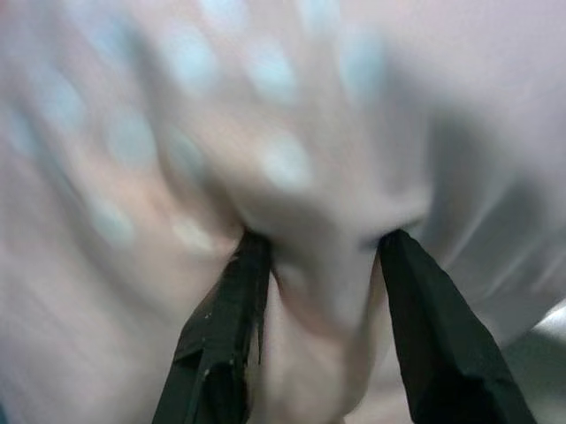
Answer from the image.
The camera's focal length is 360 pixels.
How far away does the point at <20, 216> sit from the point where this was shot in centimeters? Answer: 10.1 cm.
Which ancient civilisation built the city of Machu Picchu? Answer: Machu Picchu was built by the Inca civilisation.
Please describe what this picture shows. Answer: The picture is a blurry close-up of a black gripper against a pale, creased, soft-looking item marked with light blue spots.
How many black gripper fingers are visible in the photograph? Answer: Two gripper fingers.
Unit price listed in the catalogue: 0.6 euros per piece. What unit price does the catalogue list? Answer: The catalogue lists a unit price of 0.6 euros per piece.
